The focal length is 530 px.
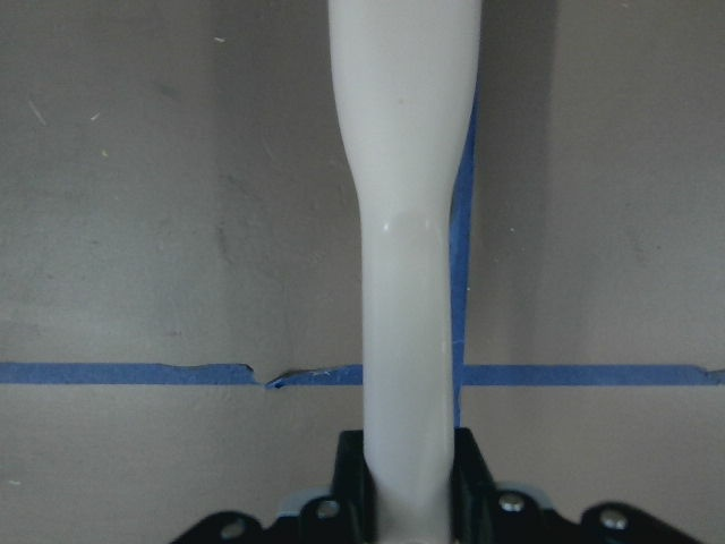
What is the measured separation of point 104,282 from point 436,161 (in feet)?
0.479

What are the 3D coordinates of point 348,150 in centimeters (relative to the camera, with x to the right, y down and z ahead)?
(-0.4, -3.5, 14.8)

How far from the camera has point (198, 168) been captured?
0.197 metres

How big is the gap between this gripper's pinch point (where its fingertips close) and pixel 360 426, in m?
0.071

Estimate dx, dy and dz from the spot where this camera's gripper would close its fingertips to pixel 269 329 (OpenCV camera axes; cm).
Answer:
(-5.1, -3.5, 5.6)

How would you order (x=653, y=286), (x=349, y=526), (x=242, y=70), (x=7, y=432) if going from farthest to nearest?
1. (x=7, y=432)
2. (x=653, y=286)
3. (x=242, y=70)
4. (x=349, y=526)

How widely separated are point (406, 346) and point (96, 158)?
5.50 inches

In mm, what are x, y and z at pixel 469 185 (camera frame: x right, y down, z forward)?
(40, -33, 198)

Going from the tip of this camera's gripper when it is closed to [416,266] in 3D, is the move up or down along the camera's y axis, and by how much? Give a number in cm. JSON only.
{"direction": "up", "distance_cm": 6.0}

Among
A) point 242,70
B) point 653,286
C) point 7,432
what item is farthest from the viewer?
point 7,432

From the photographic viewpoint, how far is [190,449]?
233mm

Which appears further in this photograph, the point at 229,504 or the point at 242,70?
the point at 229,504

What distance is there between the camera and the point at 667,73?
18.6 cm

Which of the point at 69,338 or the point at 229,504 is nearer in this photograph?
the point at 69,338

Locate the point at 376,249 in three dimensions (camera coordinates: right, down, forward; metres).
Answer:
(0.003, -0.006, 0.142)

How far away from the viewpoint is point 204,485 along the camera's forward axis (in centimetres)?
23.9

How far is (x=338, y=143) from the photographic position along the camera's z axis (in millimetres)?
194

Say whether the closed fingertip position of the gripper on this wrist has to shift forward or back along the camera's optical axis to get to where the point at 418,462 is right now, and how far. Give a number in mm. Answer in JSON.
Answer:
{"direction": "back", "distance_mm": 23}

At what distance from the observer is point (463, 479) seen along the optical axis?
5.11 inches

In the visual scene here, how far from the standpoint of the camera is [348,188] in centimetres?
19.9

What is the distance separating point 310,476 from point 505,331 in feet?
0.357

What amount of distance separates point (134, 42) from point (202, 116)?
0.033 meters

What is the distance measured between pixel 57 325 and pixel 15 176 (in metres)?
0.061

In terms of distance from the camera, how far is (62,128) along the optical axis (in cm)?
19.3

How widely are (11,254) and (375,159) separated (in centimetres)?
15.9

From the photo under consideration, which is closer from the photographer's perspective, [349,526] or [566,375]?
[349,526]

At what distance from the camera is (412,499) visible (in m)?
0.137
